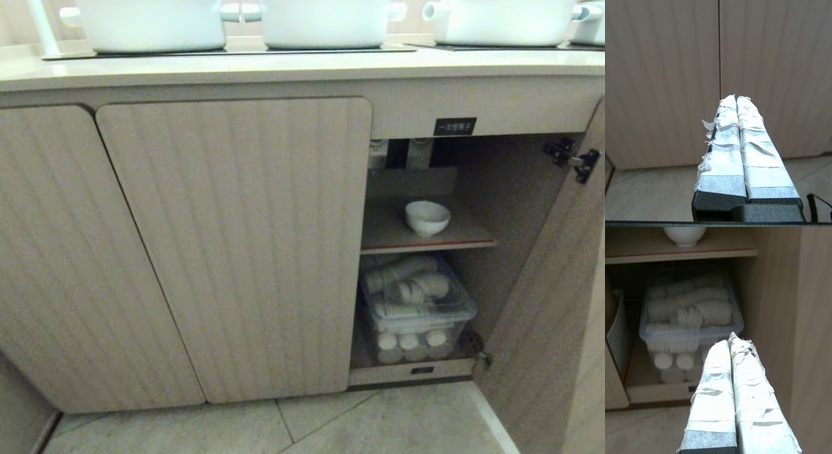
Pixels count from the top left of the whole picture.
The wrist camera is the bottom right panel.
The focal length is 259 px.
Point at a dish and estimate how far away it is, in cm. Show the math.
Position in the image: (684, 230)
Edges: (665, 231), (704, 231)
Size in the image = 704 - 665 = 39 px
True size ≈ 9.7 cm
Depth = focal length × true size / size in the image = 259 × 9.7 / 39 = 64.4 cm
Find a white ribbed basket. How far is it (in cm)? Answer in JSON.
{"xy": [619, 332], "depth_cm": 86.7}
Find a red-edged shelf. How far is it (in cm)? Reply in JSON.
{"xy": [668, 254], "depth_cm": 62.6}
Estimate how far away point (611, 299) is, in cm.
88.0
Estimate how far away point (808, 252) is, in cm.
38.6
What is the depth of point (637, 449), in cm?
79.8
